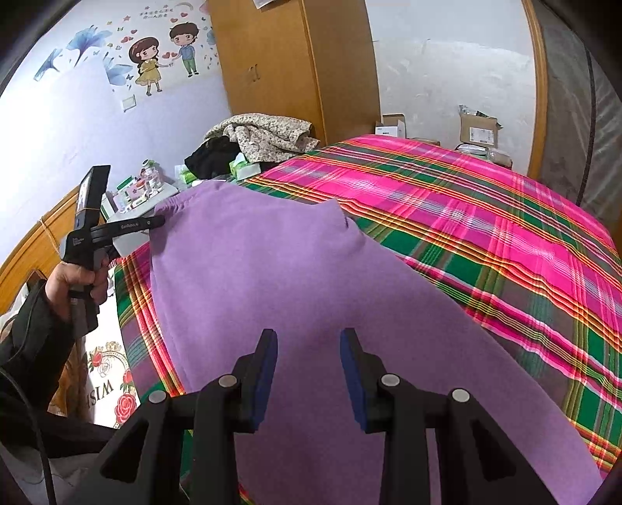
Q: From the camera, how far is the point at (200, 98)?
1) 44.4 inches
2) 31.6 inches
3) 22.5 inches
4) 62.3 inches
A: 1) 44.4 inches
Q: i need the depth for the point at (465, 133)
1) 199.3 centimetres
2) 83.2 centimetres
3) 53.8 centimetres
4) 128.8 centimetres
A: 2) 83.2 centimetres
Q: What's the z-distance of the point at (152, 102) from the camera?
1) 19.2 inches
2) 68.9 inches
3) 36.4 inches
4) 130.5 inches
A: 3) 36.4 inches
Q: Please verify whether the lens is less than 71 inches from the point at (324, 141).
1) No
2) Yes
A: 2) Yes
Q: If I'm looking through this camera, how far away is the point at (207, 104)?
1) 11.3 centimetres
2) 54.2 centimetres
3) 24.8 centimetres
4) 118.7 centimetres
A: 4) 118.7 centimetres
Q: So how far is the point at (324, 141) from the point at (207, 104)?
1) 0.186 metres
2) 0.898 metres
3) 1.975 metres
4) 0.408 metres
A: 2) 0.898 metres
